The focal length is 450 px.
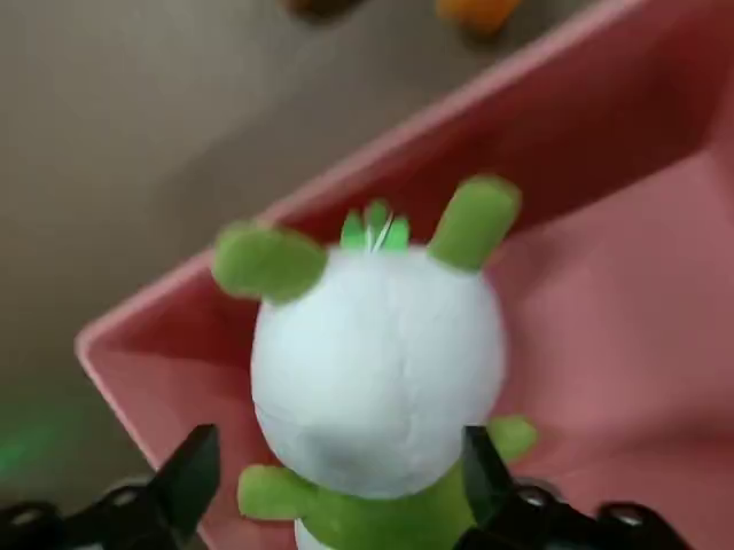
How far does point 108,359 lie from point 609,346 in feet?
0.916

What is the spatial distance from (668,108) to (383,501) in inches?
9.12

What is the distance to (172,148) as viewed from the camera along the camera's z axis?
0.296 meters

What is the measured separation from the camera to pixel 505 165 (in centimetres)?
23.9

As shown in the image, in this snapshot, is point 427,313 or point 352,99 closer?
point 427,313

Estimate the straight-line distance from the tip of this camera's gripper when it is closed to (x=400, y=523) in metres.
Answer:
0.051

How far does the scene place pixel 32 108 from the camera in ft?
1.013

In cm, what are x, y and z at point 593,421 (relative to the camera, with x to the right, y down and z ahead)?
(14.4, 9.2, 28.2)

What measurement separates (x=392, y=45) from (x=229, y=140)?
0.387ft

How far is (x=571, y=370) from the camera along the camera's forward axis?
10.93 inches

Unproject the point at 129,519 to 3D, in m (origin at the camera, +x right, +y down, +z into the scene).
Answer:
(-0.050, 0.051, 0.092)

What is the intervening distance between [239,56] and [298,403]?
22.5 centimetres

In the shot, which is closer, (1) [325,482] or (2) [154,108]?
(1) [325,482]

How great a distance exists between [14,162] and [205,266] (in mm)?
249

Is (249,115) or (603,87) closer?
(603,87)

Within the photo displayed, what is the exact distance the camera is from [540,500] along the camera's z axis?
95mm

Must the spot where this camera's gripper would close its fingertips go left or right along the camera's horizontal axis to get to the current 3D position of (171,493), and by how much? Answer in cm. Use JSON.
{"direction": "left", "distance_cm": 4.0}

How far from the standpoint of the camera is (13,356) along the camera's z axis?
365 mm

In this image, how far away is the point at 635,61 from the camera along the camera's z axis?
0.186 metres

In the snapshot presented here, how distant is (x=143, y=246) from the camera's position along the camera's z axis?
0.318m

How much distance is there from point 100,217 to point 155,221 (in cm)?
4.5

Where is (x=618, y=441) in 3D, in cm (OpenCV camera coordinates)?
(16.0, 10.6, 28.2)

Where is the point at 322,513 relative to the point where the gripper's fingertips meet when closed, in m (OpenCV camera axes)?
(-0.010, 0.043, 0.026)

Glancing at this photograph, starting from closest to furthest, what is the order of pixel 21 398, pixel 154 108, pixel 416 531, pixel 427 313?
1. pixel 427 313
2. pixel 416 531
3. pixel 154 108
4. pixel 21 398

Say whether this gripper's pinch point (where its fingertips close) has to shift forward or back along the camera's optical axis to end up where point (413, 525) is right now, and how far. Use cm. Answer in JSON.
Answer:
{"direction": "forward", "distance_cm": 1.9}

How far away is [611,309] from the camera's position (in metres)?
0.265

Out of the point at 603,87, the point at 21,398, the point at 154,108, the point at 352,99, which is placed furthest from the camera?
the point at 21,398
